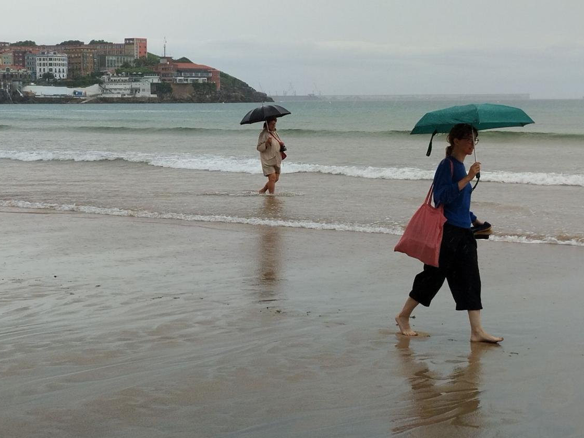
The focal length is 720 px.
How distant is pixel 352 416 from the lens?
11.8ft

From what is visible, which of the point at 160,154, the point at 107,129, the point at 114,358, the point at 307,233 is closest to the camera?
the point at 114,358

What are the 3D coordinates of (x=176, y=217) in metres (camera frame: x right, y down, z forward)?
(-1.77, -0.02, 11.08)

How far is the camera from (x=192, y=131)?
147 ft

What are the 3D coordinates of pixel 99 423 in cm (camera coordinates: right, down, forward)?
(-92, 98, 346)

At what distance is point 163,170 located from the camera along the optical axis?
1929 cm

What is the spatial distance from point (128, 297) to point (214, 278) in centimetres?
106

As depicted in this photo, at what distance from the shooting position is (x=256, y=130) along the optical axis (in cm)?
4106

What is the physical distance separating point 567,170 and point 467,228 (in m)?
15.5

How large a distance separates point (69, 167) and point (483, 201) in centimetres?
1233

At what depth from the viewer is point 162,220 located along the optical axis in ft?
35.4

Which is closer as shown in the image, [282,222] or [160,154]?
[282,222]

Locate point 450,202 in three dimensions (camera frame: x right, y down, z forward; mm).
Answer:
(1037, -107, 4732)

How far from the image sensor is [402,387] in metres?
4.00

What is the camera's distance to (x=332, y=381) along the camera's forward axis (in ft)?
13.4

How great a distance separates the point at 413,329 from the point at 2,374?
2.76 metres

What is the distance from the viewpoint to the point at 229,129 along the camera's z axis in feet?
148

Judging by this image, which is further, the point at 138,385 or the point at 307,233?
the point at 307,233

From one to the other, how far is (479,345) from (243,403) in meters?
1.82

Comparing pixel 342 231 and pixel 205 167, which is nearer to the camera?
pixel 342 231

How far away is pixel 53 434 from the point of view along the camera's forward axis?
3.34m

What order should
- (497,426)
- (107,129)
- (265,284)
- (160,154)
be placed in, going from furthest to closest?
(107,129) → (160,154) → (265,284) → (497,426)

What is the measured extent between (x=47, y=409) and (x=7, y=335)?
1432 millimetres
